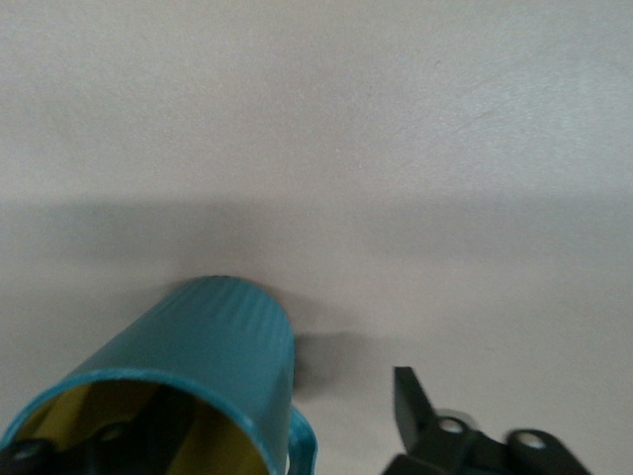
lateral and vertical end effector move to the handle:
Right by 2 millimeters; down by 47 millimeters
